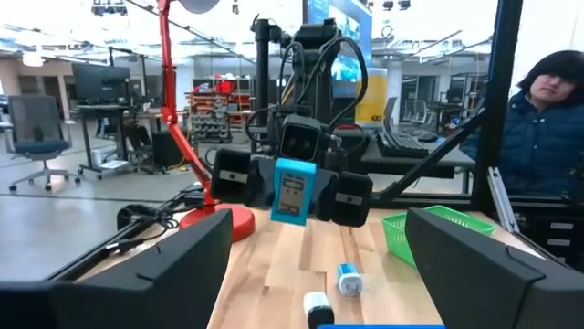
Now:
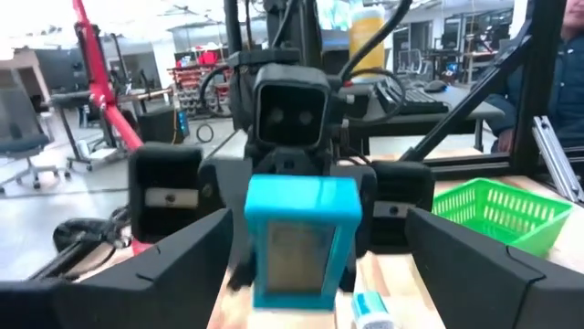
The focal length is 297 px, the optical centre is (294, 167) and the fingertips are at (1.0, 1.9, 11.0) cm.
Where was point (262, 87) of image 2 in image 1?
[286, 125]
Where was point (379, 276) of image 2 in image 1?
[358, 261]
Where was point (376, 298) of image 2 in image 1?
[353, 267]
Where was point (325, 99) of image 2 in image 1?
[318, 135]
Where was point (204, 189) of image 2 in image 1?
[251, 171]
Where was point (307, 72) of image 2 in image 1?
[311, 121]
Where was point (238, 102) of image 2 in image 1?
[272, 132]
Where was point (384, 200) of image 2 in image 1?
[343, 193]
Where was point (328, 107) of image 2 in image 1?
[319, 140]
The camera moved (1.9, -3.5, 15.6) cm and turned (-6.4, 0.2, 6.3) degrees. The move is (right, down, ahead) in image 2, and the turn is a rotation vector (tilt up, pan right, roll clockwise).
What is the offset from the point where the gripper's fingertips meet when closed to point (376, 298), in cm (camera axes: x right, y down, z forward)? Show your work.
In image 1: (353, 267)
Lens distortion: small
Corrected for the turn = (353, 267) rotated by (6.4, -0.2, -6.3) degrees = (359, 225)
Disparity in y = 225 − 298 = -73 px
Pixels from centre = 225 − 167 = 58 px
Depth = (focal length × move down − pixels from centre × move ahead) ÷ disparity = (297 × (-3.5) − 58 × 15.6) ÷ (-73) = (-1039.5 − 904.8) ÷ (-73) = -1944.3 ÷ (-73) = 26.6 cm
Right of the camera ≈ 7.4 cm
Down from the camera ≈ 11.9 cm
From the fingertips = (right, down, depth) − fingertips = (7.4, 11.9, 26.6) − (1.0, 1.9, 11.0) = (6.4, 10.0, 15.6) cm
Between the fingers? no
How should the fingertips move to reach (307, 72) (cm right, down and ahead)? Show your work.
In image 1: (311, 121)
Lens distortion: too large to triangulate
Depth ≈ 18.3 cm
Right of the camera = (x − centre x) × depth ÷ focal length = (307 − 294) × 18.3 ÷ 297 = 0.8 cm
Down from the camera = (y − centre y) × depth ÷ focal length = (72 − 167) × 18.3 ÷ 297 = -5.9 cm
From the fingertips = (right, down, depth) − fingertips = (0.8, -5.9, 18.3) − (1.0, 1.9, 11.0) = (-0.2, -7.8, 7.3) cm
Between the fingers? no
